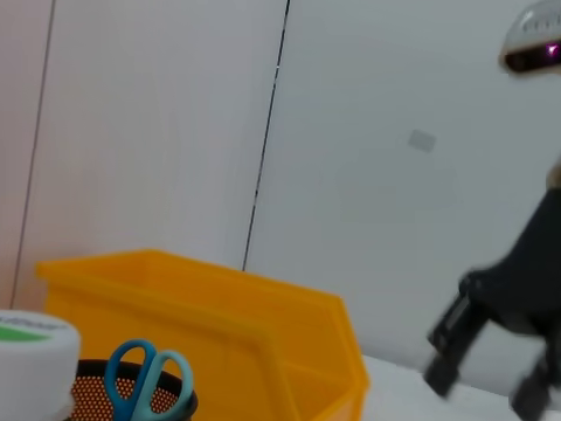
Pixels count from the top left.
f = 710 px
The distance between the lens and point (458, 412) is 70.2 centimetres.
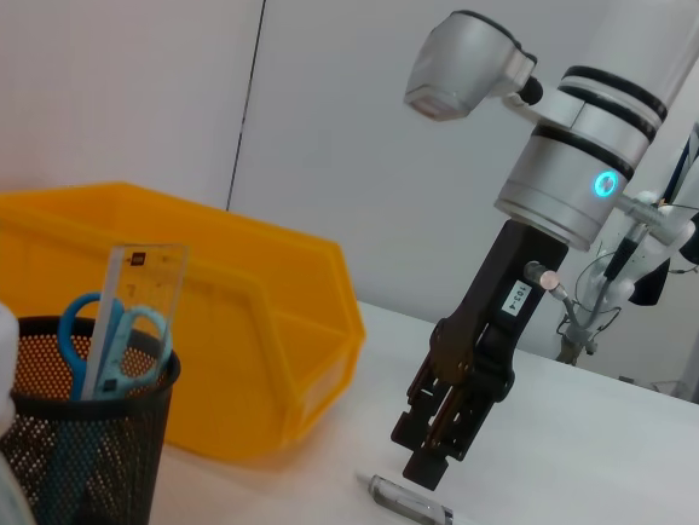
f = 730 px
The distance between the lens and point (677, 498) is 52.3 centimetres.
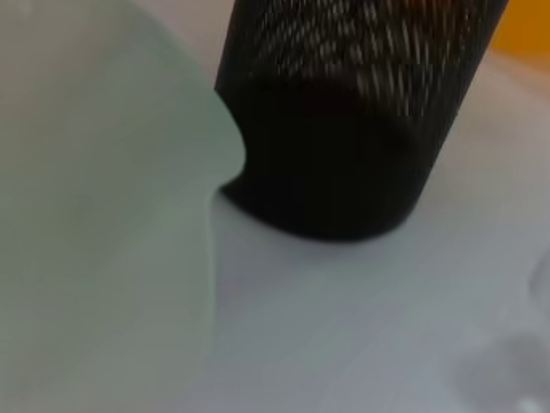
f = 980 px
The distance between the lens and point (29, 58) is 30.0 centimetres.
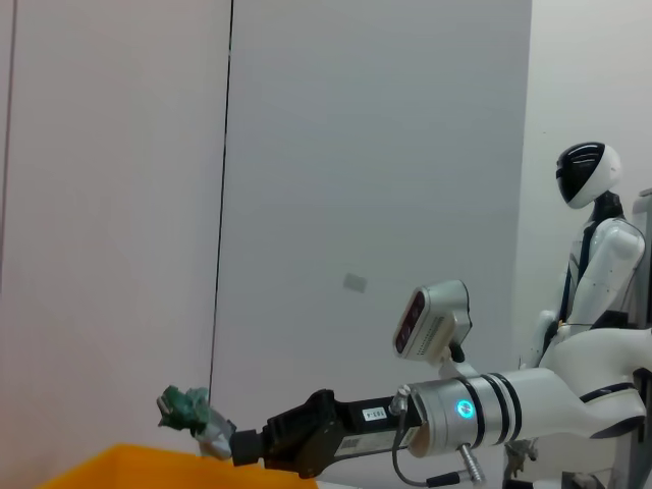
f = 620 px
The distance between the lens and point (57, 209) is 53.9 centimetres.
